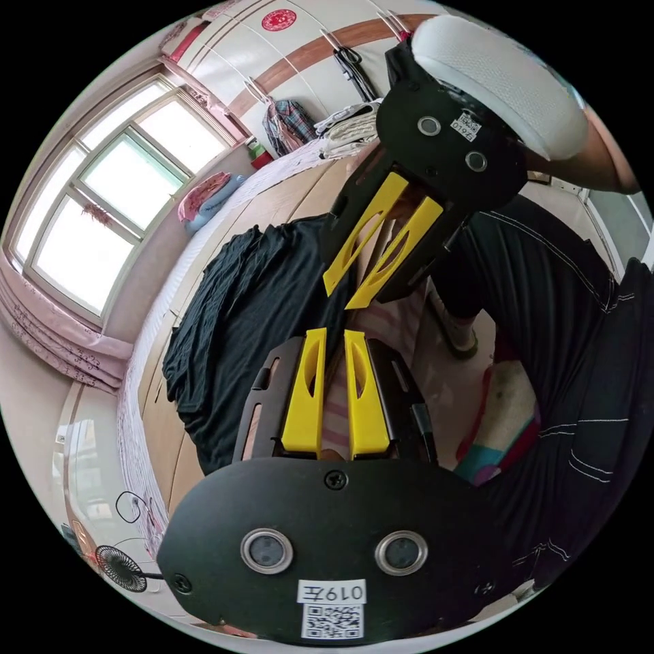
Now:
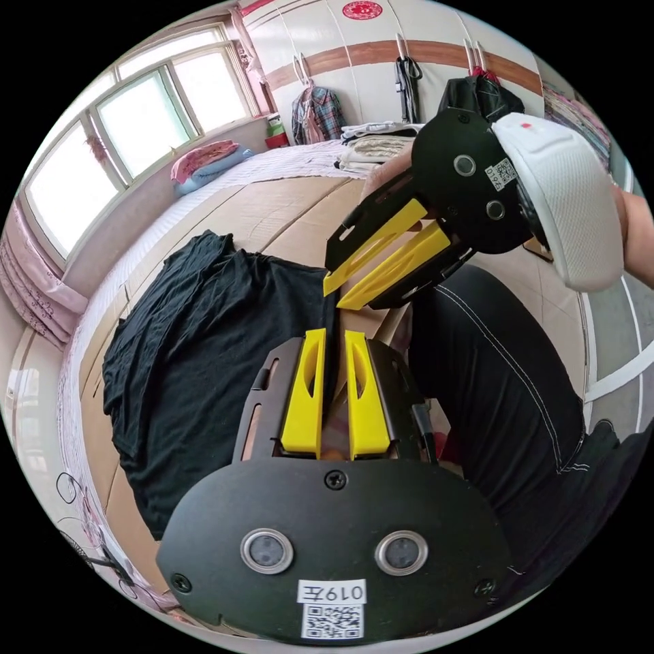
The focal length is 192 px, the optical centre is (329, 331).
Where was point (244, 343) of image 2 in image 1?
[288, 273]
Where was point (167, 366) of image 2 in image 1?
[227, 322]
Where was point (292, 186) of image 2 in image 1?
[292, 182]
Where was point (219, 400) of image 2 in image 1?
[275, 316]
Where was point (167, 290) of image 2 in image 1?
[215, 282]
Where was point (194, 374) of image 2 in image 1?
[252, 313]
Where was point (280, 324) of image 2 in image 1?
[312, 251]
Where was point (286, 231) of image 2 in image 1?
[299, 207]
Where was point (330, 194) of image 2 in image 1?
[324, 174]
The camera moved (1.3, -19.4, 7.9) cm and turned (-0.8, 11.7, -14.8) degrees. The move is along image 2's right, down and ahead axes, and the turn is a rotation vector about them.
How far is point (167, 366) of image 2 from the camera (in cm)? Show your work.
In image 1: (227, 322)
Lens distortion: too large to triangulate
Depth ≈ 34.3 cm
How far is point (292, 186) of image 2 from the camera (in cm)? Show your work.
In image 1: (292, 182)
Lens distortion: too large to triangulate
Depth ≈ 65.6 cm
